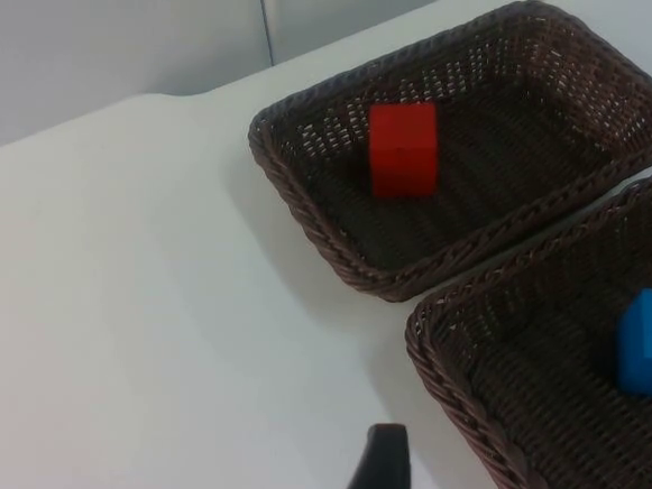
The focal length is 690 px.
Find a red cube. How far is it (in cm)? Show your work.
Position in the image: (402, 129)
Edge pixels: (403, 104), (403, 195)
Apparent size = 195 - 104 = 91 px
Real size ~ 6.7 cm
Depth = focal length * real size / apparent size = 690 * 6.7 / 91 = 50.8 cm
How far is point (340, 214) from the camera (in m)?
0.53
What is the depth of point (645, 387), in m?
0.44
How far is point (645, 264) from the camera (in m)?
0.50
